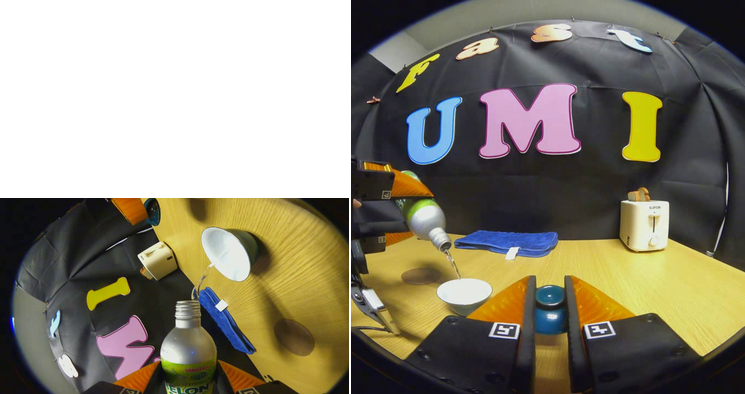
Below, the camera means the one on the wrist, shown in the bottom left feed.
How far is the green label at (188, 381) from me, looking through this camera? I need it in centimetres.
8.3 cm or so.
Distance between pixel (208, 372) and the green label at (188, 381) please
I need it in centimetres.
That's roughly 2.2 cm.
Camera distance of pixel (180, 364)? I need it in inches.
It's about 3.4 in away.
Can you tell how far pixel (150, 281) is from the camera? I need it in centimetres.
It's roughly 59.2 cm from the lens.
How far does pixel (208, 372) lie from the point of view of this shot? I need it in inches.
Estimated at 3.4 in.
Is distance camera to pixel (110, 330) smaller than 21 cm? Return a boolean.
false
